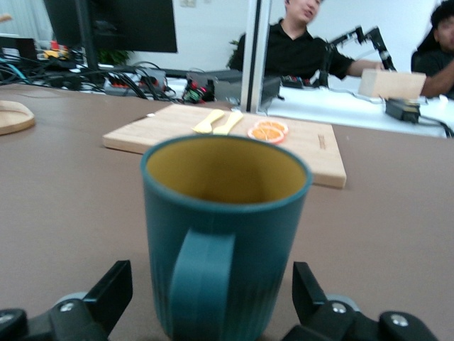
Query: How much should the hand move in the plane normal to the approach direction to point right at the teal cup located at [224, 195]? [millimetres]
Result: 7 mm right, then 46 mm up
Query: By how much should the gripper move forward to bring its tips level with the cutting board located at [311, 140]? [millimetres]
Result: ~277 mm
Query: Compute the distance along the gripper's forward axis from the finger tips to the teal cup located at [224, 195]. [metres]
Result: ~0.021 m
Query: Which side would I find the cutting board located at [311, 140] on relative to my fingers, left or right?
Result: right
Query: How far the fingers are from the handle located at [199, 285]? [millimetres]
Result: ~76 mm
